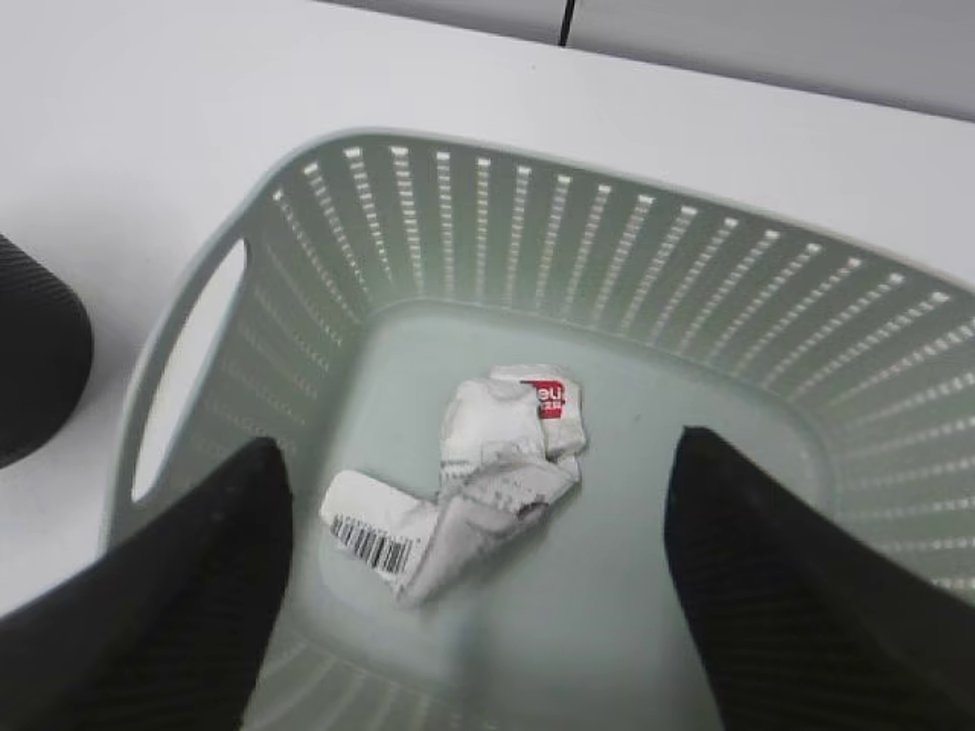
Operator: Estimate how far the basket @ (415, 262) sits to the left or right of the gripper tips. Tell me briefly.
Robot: The TCP must translate sideways to align with the basket @ (415, 262), by 1.8 cm left.
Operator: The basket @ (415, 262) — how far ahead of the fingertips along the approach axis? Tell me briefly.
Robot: The along-axis distance from the fingertips to the basket @ (415, 262) works out to 11.4 cm.
